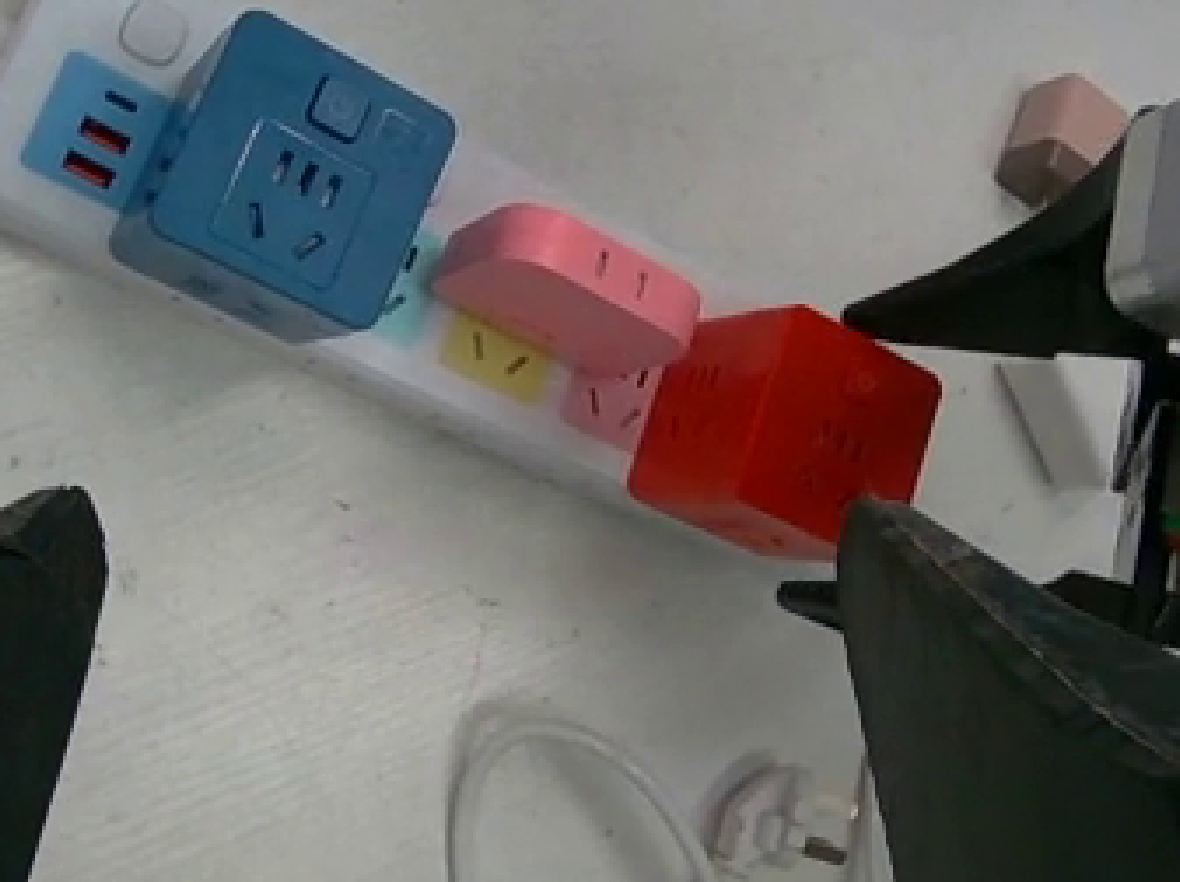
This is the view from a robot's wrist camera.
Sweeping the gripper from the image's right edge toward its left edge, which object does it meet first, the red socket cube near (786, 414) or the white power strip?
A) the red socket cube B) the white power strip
A)
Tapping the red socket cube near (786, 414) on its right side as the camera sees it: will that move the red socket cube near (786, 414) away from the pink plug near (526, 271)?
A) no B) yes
A)
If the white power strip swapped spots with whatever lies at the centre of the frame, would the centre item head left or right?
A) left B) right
A)
